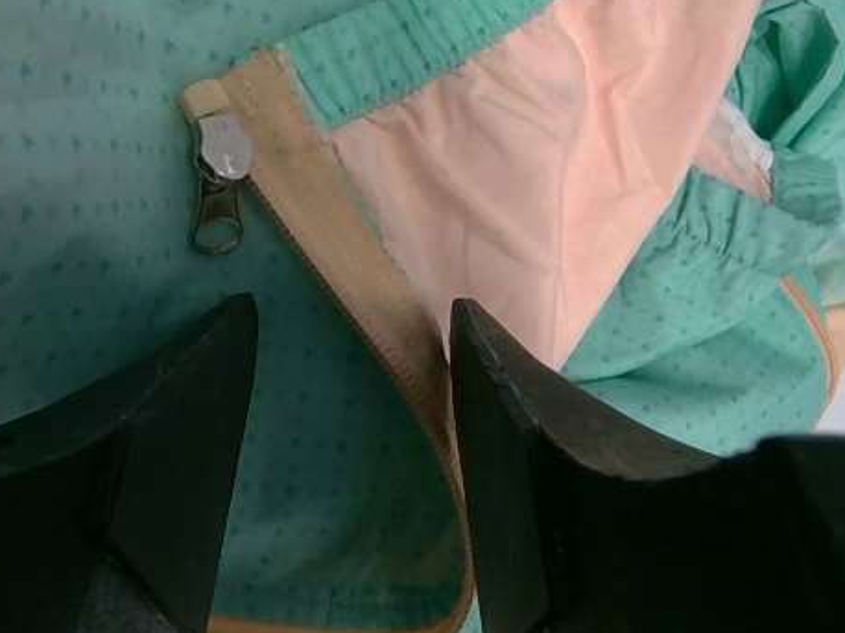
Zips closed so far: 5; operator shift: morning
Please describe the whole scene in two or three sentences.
Two dark gripper fingers are positioned over a green fabric item with a pattern of small dark marks. A tan zip tape runs diagonally across the view, with a metal slider and pull tab near its upper end. Light pink fabric and further folds of green fabric lie to the right.
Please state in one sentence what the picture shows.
The picture shows a close view of a green and pink fabric item with a tan zip, with two dark gripper fingers in the foreground.
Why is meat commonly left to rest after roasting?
Resting allows the meat to retain more of its juices when it is carved.
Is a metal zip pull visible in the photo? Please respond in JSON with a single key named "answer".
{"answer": "yes"}
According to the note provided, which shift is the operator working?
The operator is working the morning shift.
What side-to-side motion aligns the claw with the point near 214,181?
Left by 0.024 meters.
